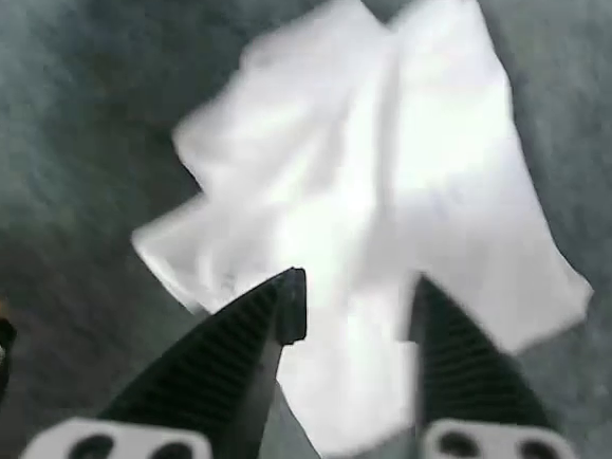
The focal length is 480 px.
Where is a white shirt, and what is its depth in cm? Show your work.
Location: (363, 205)
Edges: (208, 310), (513, 120)
Apparent size = √((513 − 208)² + (310 − 120)²) = 359 px
Physical size ≈ 16.7 cm
Depth = focal length × physical size ÷ apparent size = 480 × 16.7 ÷ 359 = 22.3 cm
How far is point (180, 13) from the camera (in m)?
0.20
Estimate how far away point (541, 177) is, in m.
0.22
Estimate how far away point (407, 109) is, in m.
0.21
